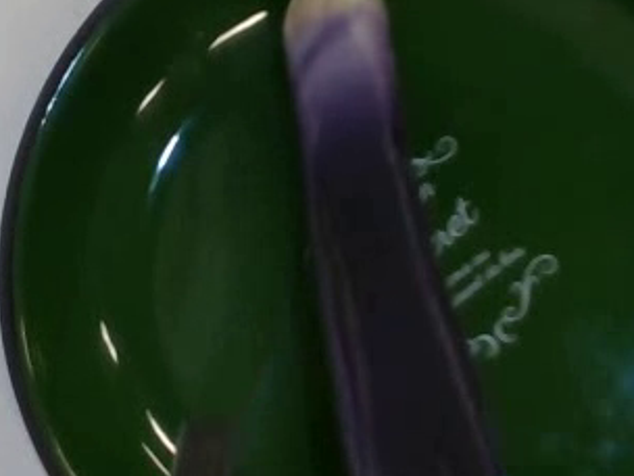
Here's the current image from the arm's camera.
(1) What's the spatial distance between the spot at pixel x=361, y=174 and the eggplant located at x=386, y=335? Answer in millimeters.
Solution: approx. 45mm
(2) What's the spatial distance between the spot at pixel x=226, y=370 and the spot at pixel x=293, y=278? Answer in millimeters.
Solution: approx. 32mm
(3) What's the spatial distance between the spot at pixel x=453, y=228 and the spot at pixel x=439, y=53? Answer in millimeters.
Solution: approx. 52mm
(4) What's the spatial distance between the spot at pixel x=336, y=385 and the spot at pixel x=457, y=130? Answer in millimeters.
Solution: approx. 89mm
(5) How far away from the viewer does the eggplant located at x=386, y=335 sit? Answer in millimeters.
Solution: approx. 314mm
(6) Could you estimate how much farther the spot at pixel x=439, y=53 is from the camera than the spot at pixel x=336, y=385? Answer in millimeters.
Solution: approx. 50mm
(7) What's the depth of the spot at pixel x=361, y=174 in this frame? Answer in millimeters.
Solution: approx. 331mm
